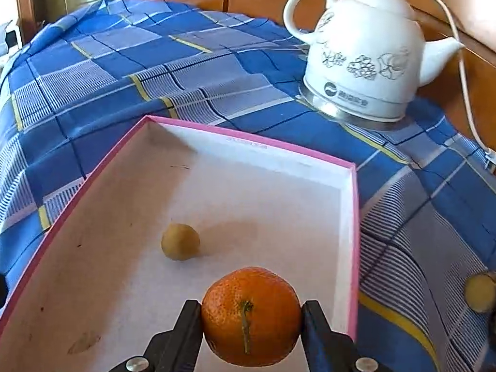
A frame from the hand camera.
Which item is narrower across in real life, the small yellow round fruit at x=180, y=242 or the orange mandarin at x=251, y=317?
Options: the small yellow round fruit | the orange mandarin
the small yellow round fruit

Relative position in the image: is the white ceramic kettle at x=364, y=51 right or left of the small yellow round fruit at x=180, y=242?
Options: right | left
right

Does moving the small yellow round fruit at x=180, y=242 to where the white ceramic kettle at x=364, y=51 is mean moving it farther from the camera or closer to the camera?
Options: closer | farther
farther

In relation to the white ceramic kettle at x=364, y=51, is the orange mandarin at x=251, y=317 right or left in the image?
Options: right | left
left

Destination is the orange mandarin at x=251, y=317. Moving the small yellow round fruit at x=180, y=242 there: closer to the camera or farther from the camera?
Options: farther | closer
closer

